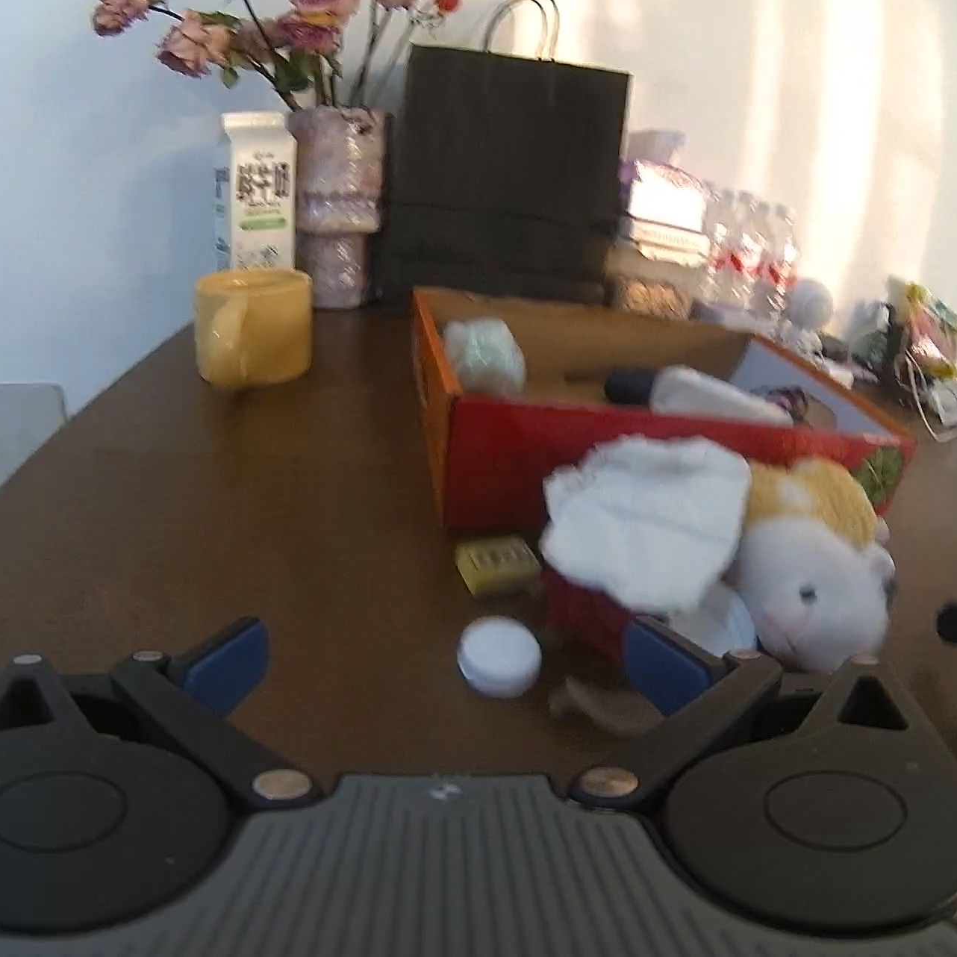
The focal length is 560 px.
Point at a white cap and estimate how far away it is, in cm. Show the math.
Pixel: (499, 655)
Opposite edges: (457, 657), (542, 657)
Apparent size = 542 − 457 = 85 px
Actual size ≈ 3.1 cm
Depth = focal length × actual size / apparent size = 560 × 3.1 / 85 = 20.4 cm
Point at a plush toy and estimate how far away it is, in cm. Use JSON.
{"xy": [817, 575], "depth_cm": 17.8}
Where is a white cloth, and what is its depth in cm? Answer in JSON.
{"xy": [644, 521], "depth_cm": 20.6}
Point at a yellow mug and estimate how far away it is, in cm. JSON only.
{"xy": [252, 327], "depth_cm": 38.0}
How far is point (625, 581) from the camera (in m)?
0.18
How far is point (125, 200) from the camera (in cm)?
62.9
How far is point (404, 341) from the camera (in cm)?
53.6
